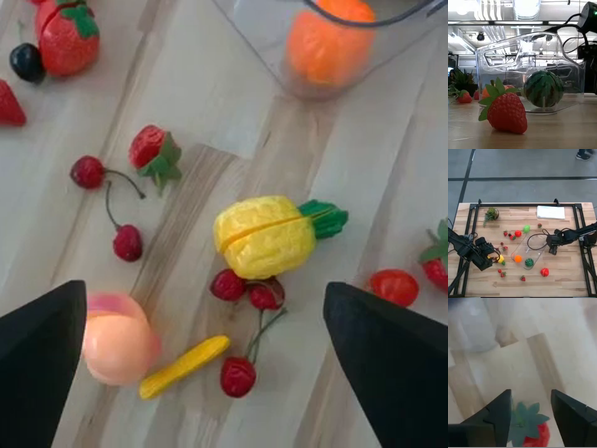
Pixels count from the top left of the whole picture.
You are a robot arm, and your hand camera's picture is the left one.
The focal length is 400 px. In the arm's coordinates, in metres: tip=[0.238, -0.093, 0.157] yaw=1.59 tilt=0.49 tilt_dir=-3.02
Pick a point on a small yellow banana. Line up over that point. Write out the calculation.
Small yellow banana: pixel (185, 366)
Where the gripper would land: (200, 289)
Offset right in the image ~ -0.011 m
Offset up in the image ~ -0.048 m
Image right, in the arm's axes = (cos(yaw), sin(yaw)) = (cos(1.59), sin(1.59)) = (-0.019, 1.000)
Image up, in the arm's axes = (-sin(yaw), cos(yaw)) = (-1.000, -0.019)
Move = offset right * image right + offset up * image up = -0.011 * (-0.019, 1.000) + (-0.048) * (-1.000, -0.019) = (0.048, -0.010) m
Goal = tip + move = (0.238, -0.093) + (0.048, -0.010) = (0.286, -0.103) m
Length of the move = sqrt(0.048**2 + (-0.010)**2) = 0.049 m
Lined up to begin with (within 0.02 m)? 0.049 >= 0.02, so no
